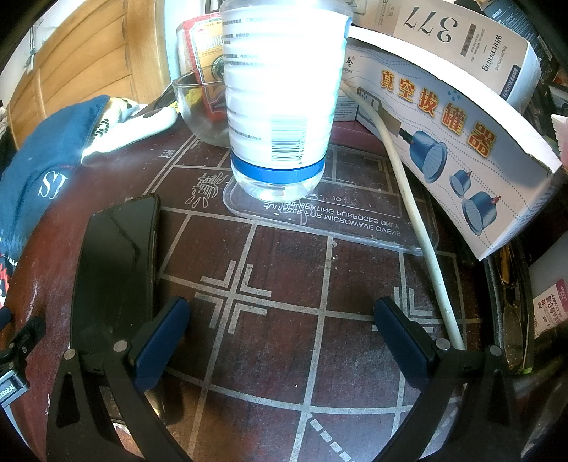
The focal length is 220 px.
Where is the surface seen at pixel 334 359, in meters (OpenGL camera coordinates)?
(0.029, -0.070, -0.109)

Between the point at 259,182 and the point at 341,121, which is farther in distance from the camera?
the point at 341,121

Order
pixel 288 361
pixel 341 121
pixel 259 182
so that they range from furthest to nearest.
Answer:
pixel 341 121 → pixel 259 182 → pixel 288 361

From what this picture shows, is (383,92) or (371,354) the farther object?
(383,92)

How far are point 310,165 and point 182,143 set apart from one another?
0.179m

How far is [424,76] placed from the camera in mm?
110

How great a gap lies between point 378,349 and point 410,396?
42 mm

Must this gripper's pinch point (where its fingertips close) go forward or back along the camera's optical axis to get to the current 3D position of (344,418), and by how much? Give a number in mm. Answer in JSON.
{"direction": "back", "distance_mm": 43}

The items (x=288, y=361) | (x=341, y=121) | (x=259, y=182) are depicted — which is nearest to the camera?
(x=288, y=361)

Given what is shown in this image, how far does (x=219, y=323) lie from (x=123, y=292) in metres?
0.072

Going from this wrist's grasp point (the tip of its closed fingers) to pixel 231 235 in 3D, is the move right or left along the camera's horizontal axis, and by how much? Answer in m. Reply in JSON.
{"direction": "left", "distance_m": 0.038}

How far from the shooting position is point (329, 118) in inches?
5.04

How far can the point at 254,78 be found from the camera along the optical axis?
0.094 meters

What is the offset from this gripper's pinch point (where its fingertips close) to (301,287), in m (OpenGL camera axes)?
(0.010, 0.004, -0.006)

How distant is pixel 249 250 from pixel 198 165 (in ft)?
0.391

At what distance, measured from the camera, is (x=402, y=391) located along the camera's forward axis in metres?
0.093

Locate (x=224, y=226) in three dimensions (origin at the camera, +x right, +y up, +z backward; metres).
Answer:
(-0.044, 0.007, -0.162)

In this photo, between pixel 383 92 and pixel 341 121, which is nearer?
pixel 383 92

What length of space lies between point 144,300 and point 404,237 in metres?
0.197

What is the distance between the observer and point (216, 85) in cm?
15.3

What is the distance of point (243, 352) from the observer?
11.0 centimetres

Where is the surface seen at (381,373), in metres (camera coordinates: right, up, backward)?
(0.058, -0.081, -0.101)

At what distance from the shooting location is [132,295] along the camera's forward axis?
0.380ft

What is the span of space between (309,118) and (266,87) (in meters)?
0.033

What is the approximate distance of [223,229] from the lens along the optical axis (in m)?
0.160

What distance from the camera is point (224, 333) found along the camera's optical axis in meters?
0.116

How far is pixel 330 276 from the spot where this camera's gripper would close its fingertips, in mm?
34
